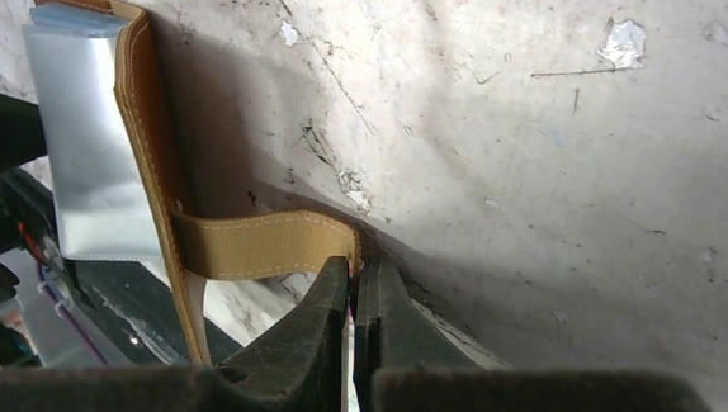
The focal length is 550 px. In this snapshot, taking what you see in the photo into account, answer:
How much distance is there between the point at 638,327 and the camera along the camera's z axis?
0.340 feet

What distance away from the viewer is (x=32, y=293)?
59.3 centimetres

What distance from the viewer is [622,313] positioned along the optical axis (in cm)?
10.5

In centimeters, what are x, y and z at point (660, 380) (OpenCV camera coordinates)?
(1.8, 1.1, 3.3)

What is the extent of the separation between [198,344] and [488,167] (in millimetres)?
124

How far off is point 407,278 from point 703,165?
0.080 metres

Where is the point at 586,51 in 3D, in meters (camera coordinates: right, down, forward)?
(0.037, -0.025, 0.088)

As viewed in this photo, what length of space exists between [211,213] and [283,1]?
0.337 ft

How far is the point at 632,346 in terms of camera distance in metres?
0.107

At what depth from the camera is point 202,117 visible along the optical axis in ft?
0.615

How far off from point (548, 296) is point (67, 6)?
0.658 feet

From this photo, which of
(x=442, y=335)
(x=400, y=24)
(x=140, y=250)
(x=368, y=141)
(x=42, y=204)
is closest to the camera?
(x=442, y=335)

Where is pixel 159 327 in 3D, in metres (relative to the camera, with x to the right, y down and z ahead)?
(-0.123, 0.073, 0.335)

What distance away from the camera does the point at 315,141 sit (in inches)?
5.89

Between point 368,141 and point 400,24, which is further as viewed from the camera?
point 368,141

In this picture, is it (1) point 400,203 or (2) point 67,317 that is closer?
(1) point 400,203

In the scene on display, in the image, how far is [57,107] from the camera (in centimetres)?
20.3

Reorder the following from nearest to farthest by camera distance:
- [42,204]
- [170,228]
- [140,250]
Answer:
[170,228] → [140,250] → [42,204]

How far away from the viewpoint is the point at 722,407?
0.098 m

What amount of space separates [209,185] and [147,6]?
64 millimetres

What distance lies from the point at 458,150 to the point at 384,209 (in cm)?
3.2

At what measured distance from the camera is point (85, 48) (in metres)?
0.189
